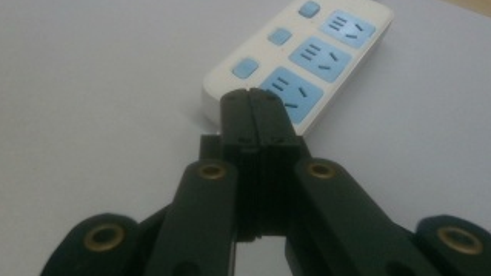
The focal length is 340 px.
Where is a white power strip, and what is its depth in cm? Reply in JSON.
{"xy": [296, 60], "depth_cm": 22.4}
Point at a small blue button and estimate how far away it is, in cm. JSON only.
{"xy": [247, 67], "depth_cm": 21.8}
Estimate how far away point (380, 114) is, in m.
0.239
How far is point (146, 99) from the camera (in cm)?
23.6
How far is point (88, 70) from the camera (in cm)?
24.9
